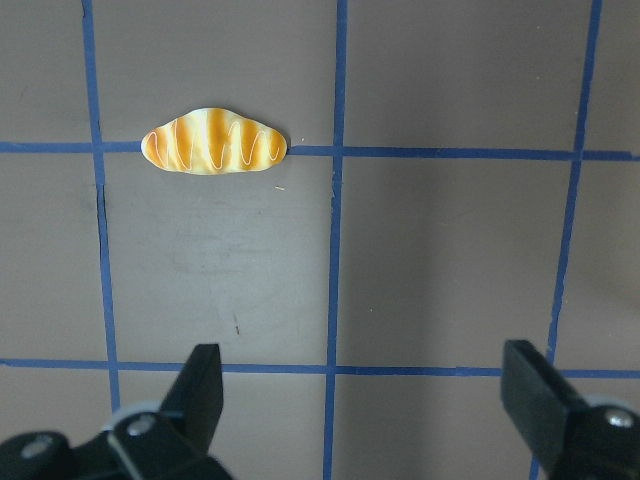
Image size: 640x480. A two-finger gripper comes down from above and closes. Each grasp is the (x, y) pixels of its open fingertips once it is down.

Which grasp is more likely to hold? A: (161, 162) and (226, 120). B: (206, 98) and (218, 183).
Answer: B

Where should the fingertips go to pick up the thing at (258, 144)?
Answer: [[211, 97], [222, 183]]

